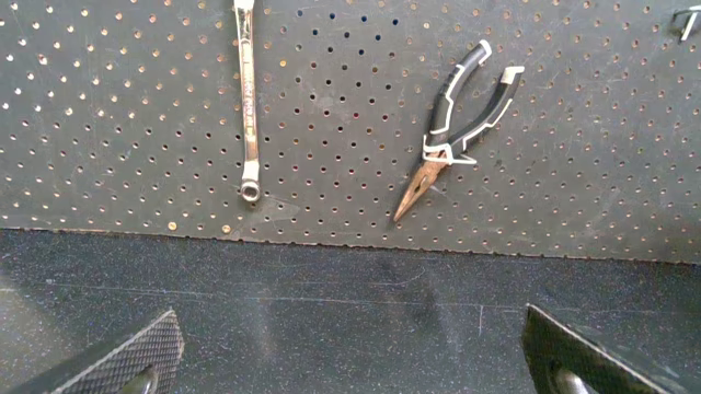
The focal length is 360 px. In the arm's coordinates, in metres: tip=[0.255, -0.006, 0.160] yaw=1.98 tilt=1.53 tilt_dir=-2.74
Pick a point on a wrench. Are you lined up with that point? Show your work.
Wrench: pixel (250, 104)
Going straight down, the gripper lands: below the picture
Offset right in the picture ≈ -0.094 m
Offset up in the picture ≈ 0.229 m
Picture right, in the arm's axes = (cos(yaw), sin(yaw)) = (cos(1.98), sin(1.98)) = (-0.398, 0.917)
Picture up, in the arm's axes = (-sin(yaw), cos(yaw)) = (-0.917, -0.398)
Move = offset right · picture right + offset up · picture up = -0.094 · (-0.398, 0.917) + 0.229 · (-0.917, -0.398) = (-0.173, -0.177) m
Goal = tip + move = (0.255, -0.006) + (-0.173, -0.177) = (0.082, -0.183) m
Length of the move = √((-0.173)² + (-0.177)²) = 0.248 m
Lined up (within 0.02 m)? 0.248 ≥ 0.02, so no
